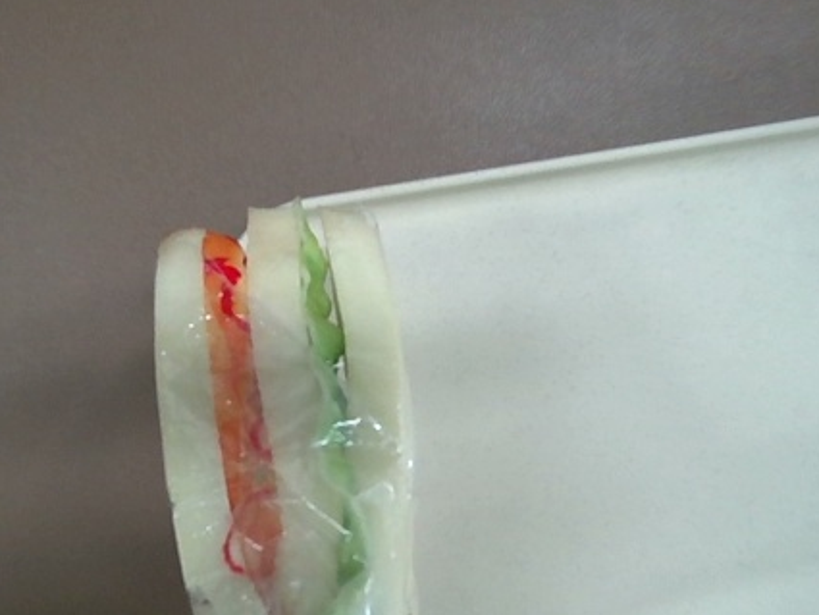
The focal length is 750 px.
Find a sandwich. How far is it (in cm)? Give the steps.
Position in the image: (288, 500)
Edge pixels: (177, 546), (413, 523)
Size in pixels = √((413 − 177)² + (546 − 523)²) = 237 px
Actual size ≈ 3.8 cm
Depth = focal length × actual size / size in pixels = 750 × 3.8 / 237 = 12.0 cm
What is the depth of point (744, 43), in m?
0.227
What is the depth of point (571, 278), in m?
0.246
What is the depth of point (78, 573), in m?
0.292
